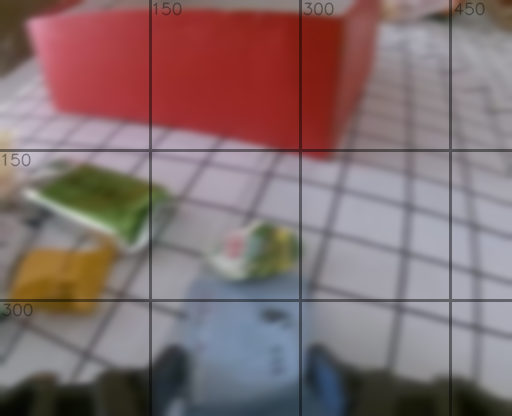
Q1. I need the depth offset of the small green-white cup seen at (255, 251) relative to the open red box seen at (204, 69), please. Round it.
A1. I'd say -6 centimeters.

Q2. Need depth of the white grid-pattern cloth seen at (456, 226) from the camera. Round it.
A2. I'd say 22 centimeters.

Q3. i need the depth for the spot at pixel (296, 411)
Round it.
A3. The depth is 12 centimeters.

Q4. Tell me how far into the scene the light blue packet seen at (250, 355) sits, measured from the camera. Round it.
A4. I'd estimate 13 centimeters.

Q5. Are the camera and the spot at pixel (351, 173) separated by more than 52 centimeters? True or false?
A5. False

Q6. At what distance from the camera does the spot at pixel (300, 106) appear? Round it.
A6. Roughly 24 centimeters.

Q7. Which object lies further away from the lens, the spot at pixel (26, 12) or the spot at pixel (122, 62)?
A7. the spot at pixel (26, 12)

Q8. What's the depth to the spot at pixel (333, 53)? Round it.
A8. Roughly 20 centimeters from the viewpoint.

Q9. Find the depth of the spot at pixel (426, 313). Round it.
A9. Approximately 17 centimeters.

